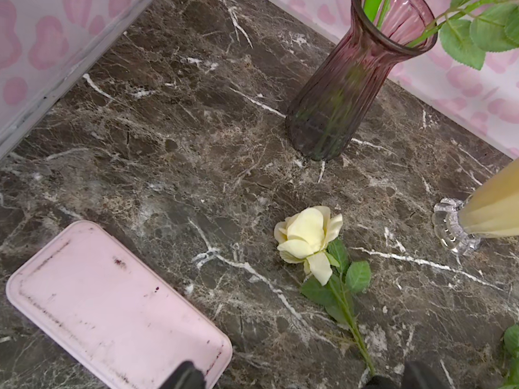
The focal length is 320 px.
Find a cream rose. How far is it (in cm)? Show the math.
Pixel: (308, 229)
Opposite edges: (274, 235), (326, 246)
Size in pixels = √((326 − 274)² + (246 − 235)²) = 53 px
Actual size ≈ 6.5 cm
Distance = focal length × actual size ÷ size in pixels = 320 × 6.5 ÷ 53 = 39.2 cm
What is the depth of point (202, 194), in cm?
39.8
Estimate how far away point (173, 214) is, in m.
0.378
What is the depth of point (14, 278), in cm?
28.1
